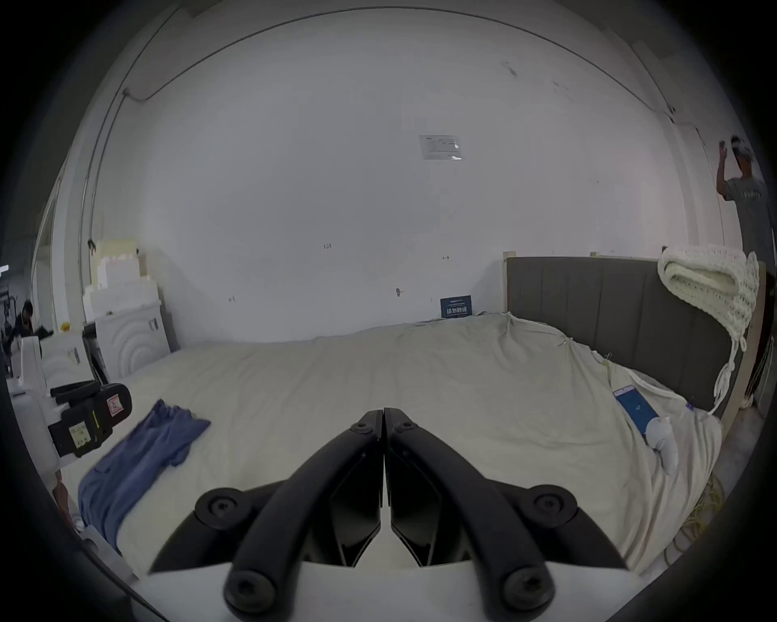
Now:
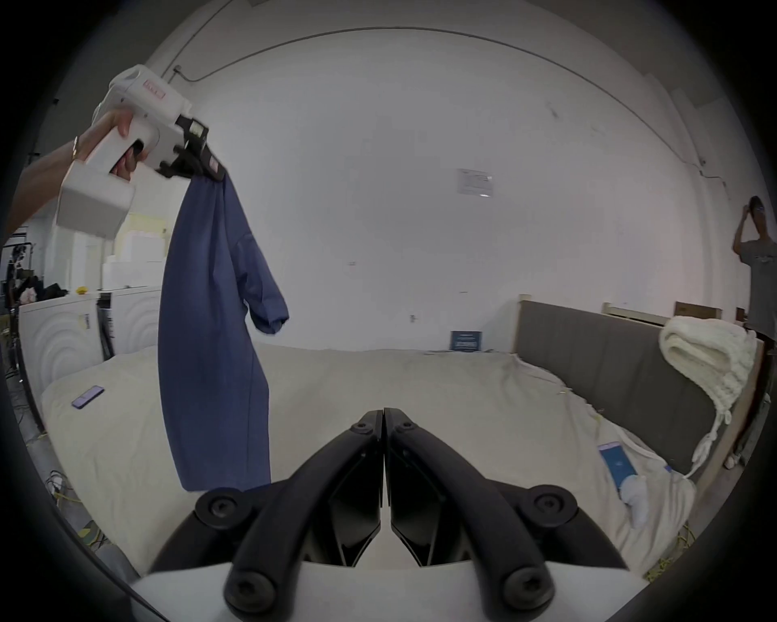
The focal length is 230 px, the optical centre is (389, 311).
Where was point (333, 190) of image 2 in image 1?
[297, 177]
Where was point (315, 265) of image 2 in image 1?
[289, 255]
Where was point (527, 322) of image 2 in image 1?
[516, 279]
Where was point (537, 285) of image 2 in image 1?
[520, 241]
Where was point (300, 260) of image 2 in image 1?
[274, 253]
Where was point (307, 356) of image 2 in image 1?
[297, 349]
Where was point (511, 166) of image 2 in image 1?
[476, 126]
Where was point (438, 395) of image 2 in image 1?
[435, 364]
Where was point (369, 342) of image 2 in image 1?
[358, 324]
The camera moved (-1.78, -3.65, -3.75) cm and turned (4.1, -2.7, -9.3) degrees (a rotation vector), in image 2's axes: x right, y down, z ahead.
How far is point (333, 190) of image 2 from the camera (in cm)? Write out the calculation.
Same point in image 1: (297, 177)
Lens distortion: too large to triangulate
Depth: about 115.7 cm
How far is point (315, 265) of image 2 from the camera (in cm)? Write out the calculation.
Same point in image 1: (289, 255)
Lens distortion: small
Corrected for the turn = (289, 255) rotated by (-4.1, 2.7, 9.3) degrees = (312, 259)
Disparity in y = 259 - 265 = -6 px, too small to triangulate
Depth: about 121.3 cm
